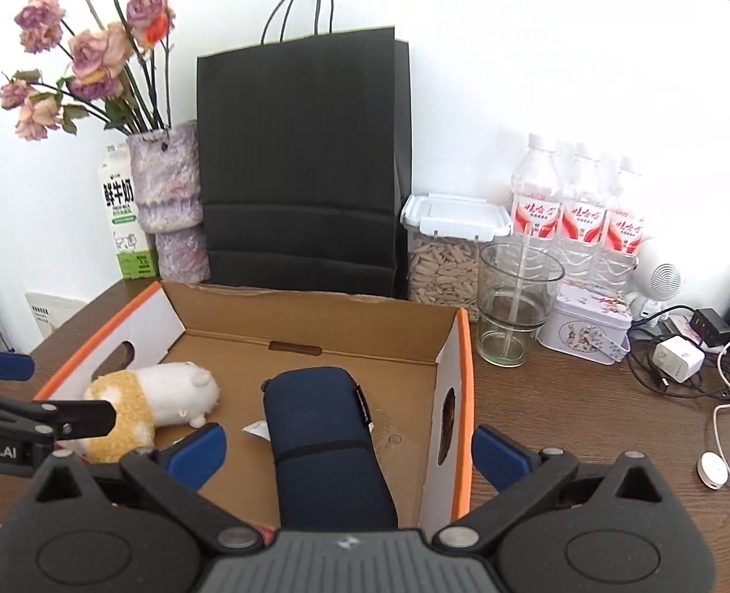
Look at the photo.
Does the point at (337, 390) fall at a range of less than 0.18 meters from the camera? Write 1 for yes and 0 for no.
0
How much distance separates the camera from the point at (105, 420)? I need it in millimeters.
148 millimeters.
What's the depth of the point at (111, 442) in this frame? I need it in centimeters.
20.9 centimeters, roughly.
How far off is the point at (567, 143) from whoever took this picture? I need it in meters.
About 0.386 meters from the camera.
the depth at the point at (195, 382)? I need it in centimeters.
That's 28.2 centimeters.
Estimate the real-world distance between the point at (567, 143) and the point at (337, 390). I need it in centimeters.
About 39.3 centimeters.
